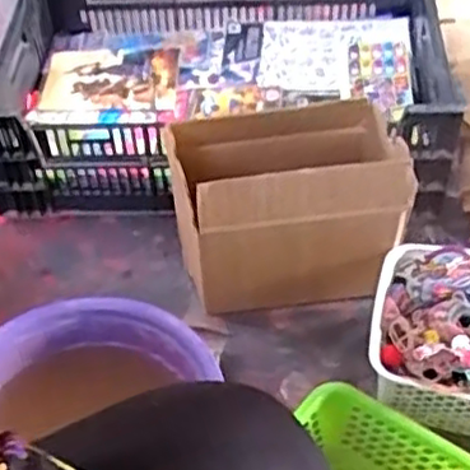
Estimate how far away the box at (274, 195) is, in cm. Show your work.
Opposite edges: (175, 218), (416, 187)
True size ≈ 28.2 cm
Apparent size = √((416 - 175)² + (218 - 187)²) = 243 px
Focal length ≈ 810 px
Depth = focal length × true size / apparent size = 810 × 28.2 / 243 = 94.0 cm
